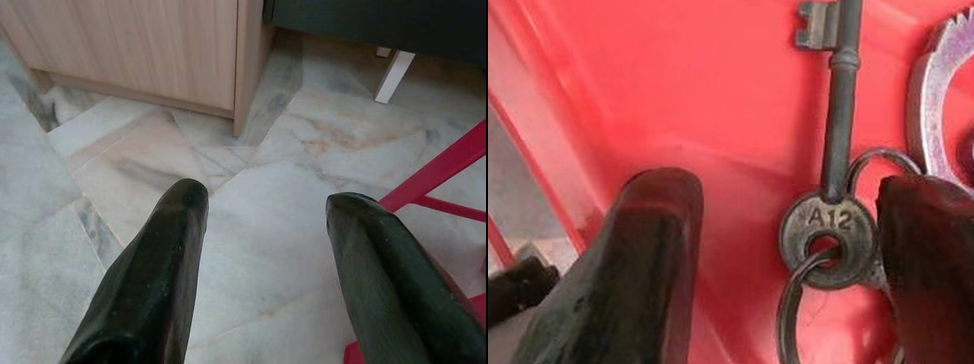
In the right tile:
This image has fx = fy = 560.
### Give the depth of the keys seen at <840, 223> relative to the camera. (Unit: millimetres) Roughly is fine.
107

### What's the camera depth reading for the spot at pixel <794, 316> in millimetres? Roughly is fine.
103

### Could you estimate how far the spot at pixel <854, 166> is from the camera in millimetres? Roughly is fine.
117

